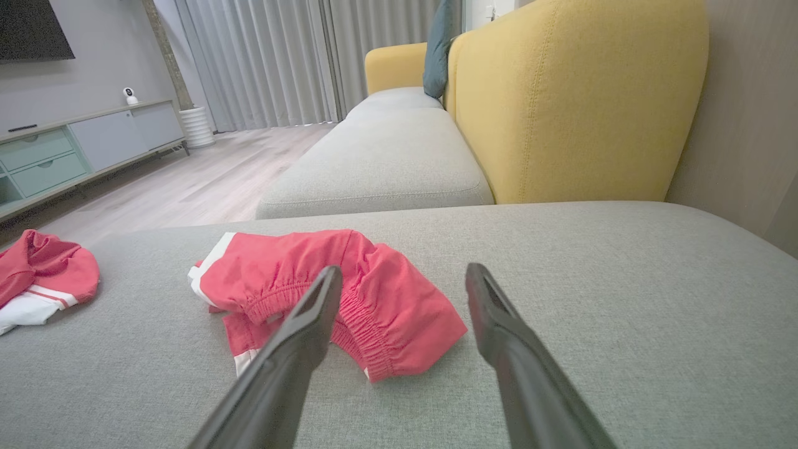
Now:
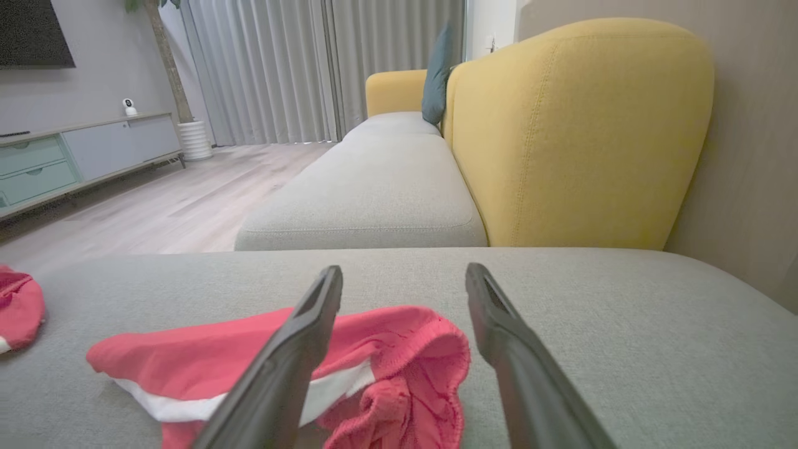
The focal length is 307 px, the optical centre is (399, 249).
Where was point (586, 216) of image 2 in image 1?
[589, 173]
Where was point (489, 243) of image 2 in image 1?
[496, 202]
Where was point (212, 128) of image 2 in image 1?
[212, 115]
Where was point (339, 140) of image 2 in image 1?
[340, 119]
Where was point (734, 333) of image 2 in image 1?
[721, 260]
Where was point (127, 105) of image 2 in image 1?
[128, 94]
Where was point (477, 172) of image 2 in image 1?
[482, 139]
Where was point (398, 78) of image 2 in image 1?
[398, 52]
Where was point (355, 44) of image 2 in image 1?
[352, 20]
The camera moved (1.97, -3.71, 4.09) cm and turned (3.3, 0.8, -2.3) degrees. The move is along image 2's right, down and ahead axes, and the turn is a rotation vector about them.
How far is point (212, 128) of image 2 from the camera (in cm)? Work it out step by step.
Match in image 1: (212, 115)
Lens distortion: small
Without the rotation = (212, 115) rotated by (-3.3, -0.8, 2.3) degrees = (216, 127)
Disparity in x = 216 − 212 = 4 px, too small to triangulate
Depth by eye ≈ 379.0 cm
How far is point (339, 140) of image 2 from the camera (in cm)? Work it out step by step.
Match in image 1: (340, 119)
Lens distortion: small
Without the rotation = (340, 119) rotated by (-3.3, -0.8, 2.3) degrees = (342, 137)
Disparity in x = 342 − 339 = 3 px, too small to triangulate
Depth by eye ≈ 374.8 cm
